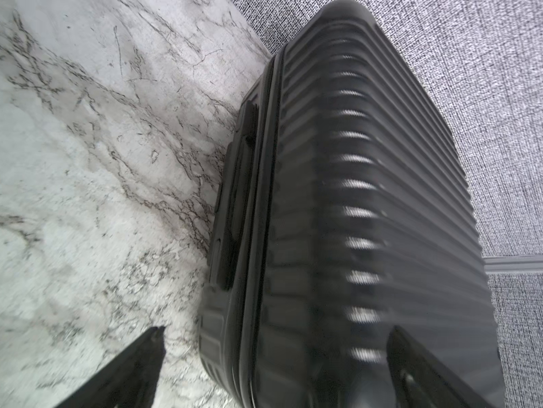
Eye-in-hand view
How far away does the case at x=343, y=212 sit from the point where this was shot in millimetres? Reply in plain English.
Answer:
Around 132 mm.
Would you say point x=5, y=143 or point x=523, y=112 is farther from the camera? Reply in plain English.
Answer:
The farther one is point x=523, y=112.
distance from camera to point x=206, y=73 in millimetres? Reply in plain English.
Answer:
Close to 350 mm.
Using depth, how far is point x=523, y=112 from the case at x=343, y=212 in millimetres? Reply in plain English.
Answer:
The distance is about 581 mm.
From the camera, how far is point x=81, y=123 in millimetres? Reply in plain English.
Answer:
Estimated at 233 mm.
If I drew a straight line from point x=81, y=123 to point x=206, y=73, how long would it be in millimetres? Reply in plain English.
Answer:
The distance is about 186 mm.
Length of the straight line joining point x=380, y=204 and point x=5, y=143 in millimetres? Reply in plain English.
Answer:
~304 mm
